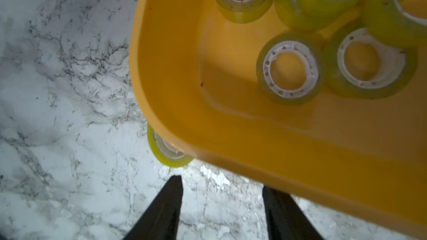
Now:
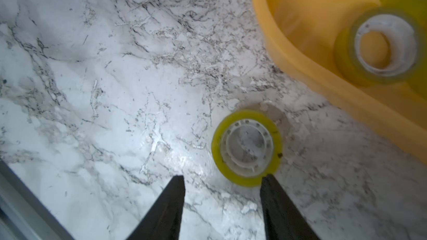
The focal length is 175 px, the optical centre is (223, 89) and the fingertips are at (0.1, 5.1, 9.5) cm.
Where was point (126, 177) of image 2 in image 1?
[116, 233]
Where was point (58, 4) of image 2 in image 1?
[26, 96]
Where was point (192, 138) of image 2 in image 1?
[160, 182]
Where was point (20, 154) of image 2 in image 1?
[29, 237]
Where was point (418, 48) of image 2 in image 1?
[317, 63]
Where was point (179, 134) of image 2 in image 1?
[149, 181]
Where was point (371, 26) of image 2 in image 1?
[277, 52]
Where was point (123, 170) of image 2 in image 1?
[112, 228]
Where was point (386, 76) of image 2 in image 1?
[300, 97]
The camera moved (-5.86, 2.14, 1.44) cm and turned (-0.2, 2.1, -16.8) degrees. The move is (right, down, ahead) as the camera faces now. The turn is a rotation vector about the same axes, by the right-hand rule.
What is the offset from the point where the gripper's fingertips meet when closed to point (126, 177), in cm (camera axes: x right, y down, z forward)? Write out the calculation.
In image 1: (116, 233)
Lens distortion: small
Without the rotation = (116, 233) rotated by (0.2, -2.1, 16.8) degrees = (69, 197)
Shift in x = 69 - 126 = -57 px
Pixels from centre = 69 - 223 = -154 px
Depth = (focal length * move right - pixels from centre * move ahead) / shift = (175 * (-5.86) - (-154) * 1.44) / (-57) = (-1025.5 - (-221.76)) / (-57) = -803.74 / (-57) = 14.1 cm
Right of the camera ≈ -7.8 cm
Down from the camera ≈ 6.7 cm
Offset = (right, down, depth) - fingertips = (-7.8, 6.7, 14.1) - (0.1, 5.1, 9.5) = (-7.9, 1.6, 4.6) cm
Would the fingertips close on that exact spot? no
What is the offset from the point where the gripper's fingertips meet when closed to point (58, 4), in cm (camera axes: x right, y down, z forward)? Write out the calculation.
In image 1: (26, 96)
Lens distortion: small
Without the rotation = (26, 96) rotated by (0.2, -2.1, 16.8) degrees = (18, 35)
Shift in x = 18 - 58 = -40 px
Pixels from centre = 18 - 223 = -205 px
Depth = (focal length * move right - pixels from centre * move ahead) / shift = (175 * (-5.86) - (-205) * 1.44) / (-40) = (-1025.5 - (-295.2)) / (-40) = -730.3 / (-40) = 18.3 cm
Right of the camera ≈ -17.3 cm
Down from the camera ≈ -8.4 cm
Offset = (right, down, depth) - fingertips = (-17.3, -8.4, 18.3) - (0.1, 5.1, 9.5) = (-17.4, -13.5, 8.8) cm
Would the fingertips close on that exact spot? no
